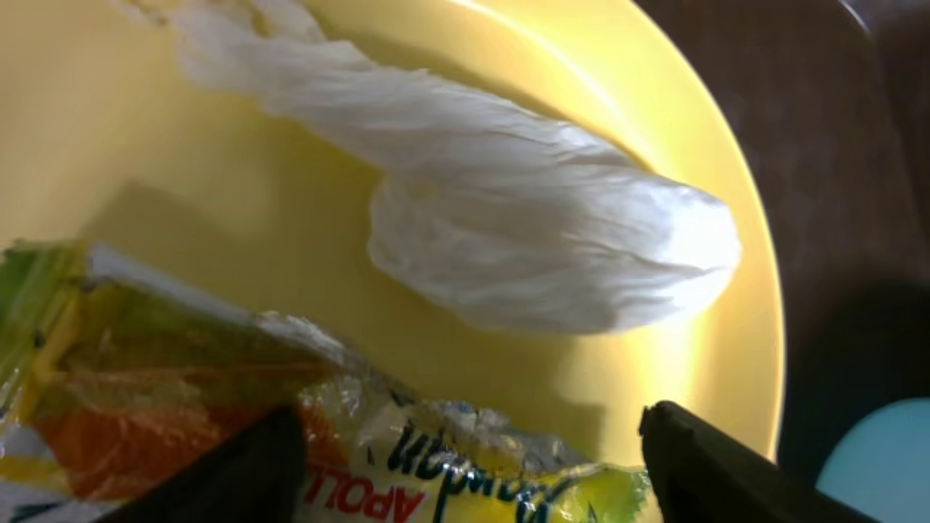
Operator: Robot, is the plate at (x=150, y=166) under 40 millimeters from your finger tips? Return a boolean.
Robot: False
